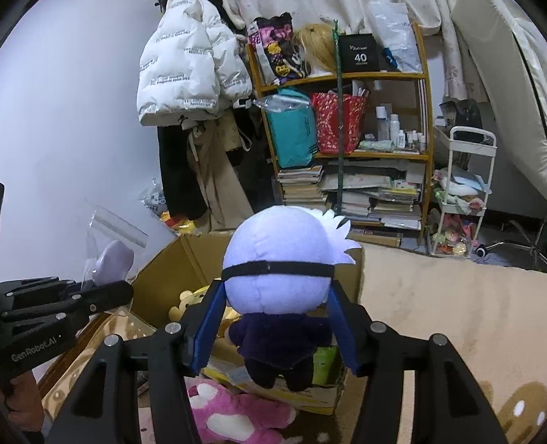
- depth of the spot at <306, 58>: 72 cm.
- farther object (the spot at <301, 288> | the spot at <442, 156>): The spot at <442, 156>.
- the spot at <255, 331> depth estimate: 10 cm.
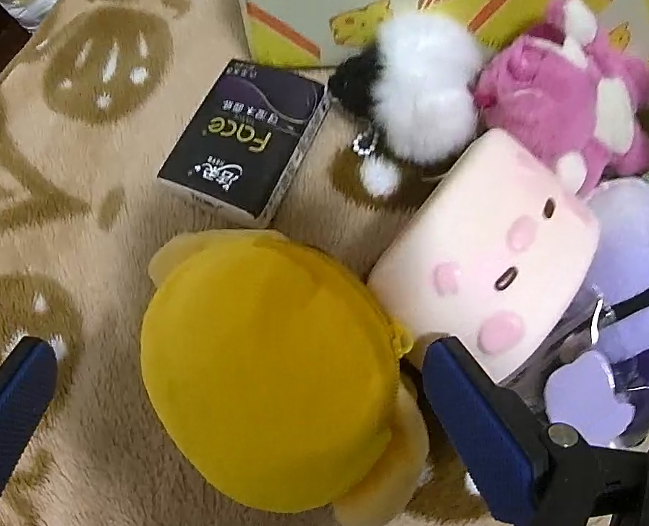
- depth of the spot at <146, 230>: 18 cm.
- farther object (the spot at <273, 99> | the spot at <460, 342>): The spot at <273, 99>.
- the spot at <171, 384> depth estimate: 12 cm.
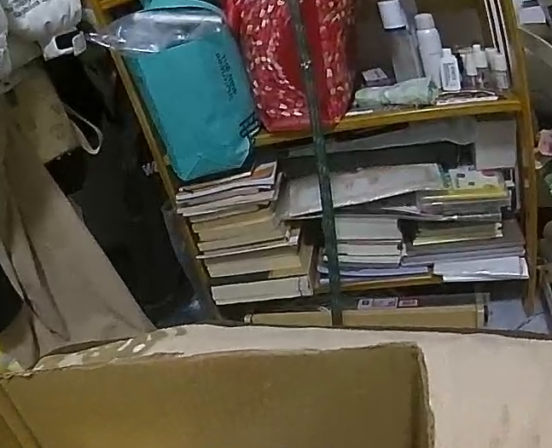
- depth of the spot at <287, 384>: 23 cm.
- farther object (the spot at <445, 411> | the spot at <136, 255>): The spot at <136, 255>.
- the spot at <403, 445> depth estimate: 24 cm.
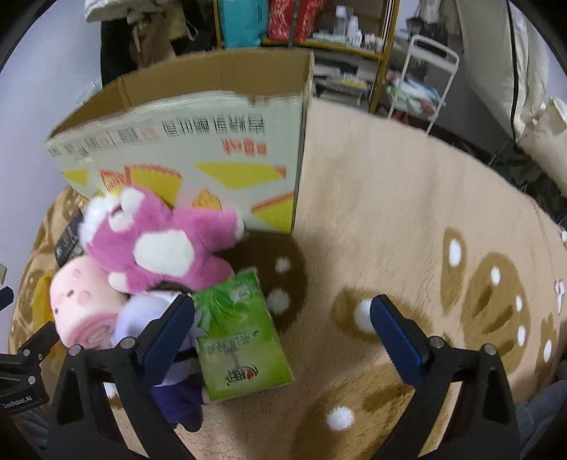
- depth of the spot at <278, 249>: 17 cm.
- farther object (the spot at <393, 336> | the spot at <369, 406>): The spot at <369, 406>.
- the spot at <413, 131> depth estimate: 29 cm.
